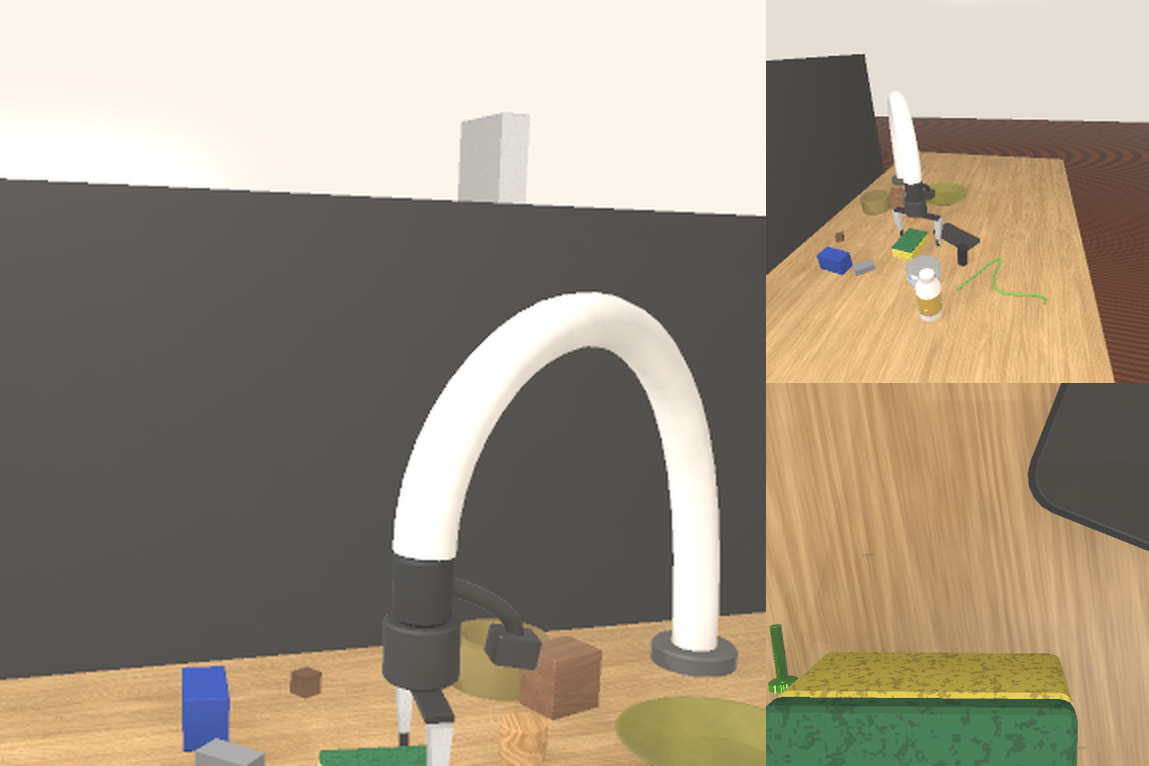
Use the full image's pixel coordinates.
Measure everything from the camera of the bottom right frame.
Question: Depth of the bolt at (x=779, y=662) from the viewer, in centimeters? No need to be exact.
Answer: 13cm.

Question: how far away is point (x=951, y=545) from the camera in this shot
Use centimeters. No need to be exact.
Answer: Depth: 12cm.

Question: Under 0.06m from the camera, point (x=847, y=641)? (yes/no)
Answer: No

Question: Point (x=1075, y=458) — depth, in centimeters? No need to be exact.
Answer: The camera is 11cm from point (x=1075, y=458).

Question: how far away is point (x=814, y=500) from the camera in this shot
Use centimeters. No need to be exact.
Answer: It's 12cm away.

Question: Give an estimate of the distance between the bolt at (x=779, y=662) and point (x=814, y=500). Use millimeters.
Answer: Somewhere around 43mm.

